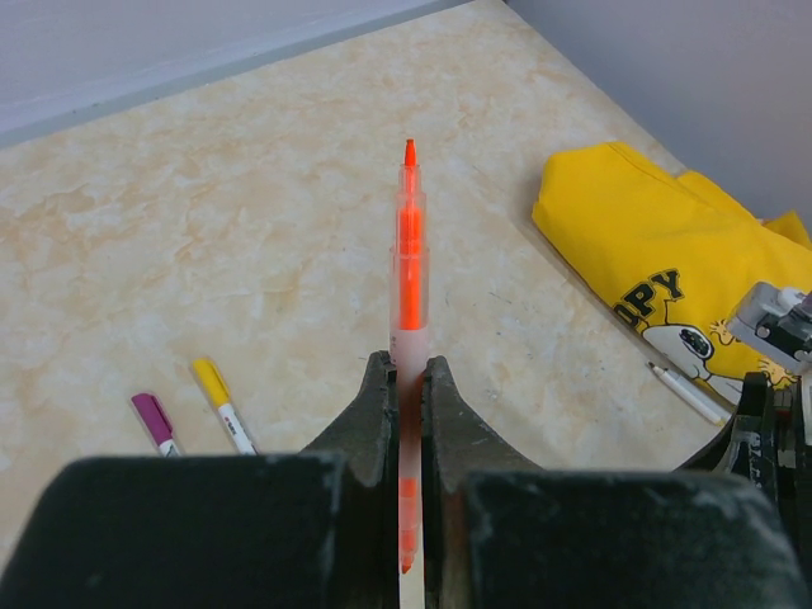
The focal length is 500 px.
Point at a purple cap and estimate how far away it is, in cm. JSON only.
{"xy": [145, 402], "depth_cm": 35.9}
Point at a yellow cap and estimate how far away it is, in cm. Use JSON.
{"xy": [209, 377], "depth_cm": 37.7}
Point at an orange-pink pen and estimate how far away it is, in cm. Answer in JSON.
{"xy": [410, 253], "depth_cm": 11.7}
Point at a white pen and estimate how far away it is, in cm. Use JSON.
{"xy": [675, 381], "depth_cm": 48.2}
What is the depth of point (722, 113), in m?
0.629
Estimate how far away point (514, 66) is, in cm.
66.6
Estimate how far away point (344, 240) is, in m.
0.474
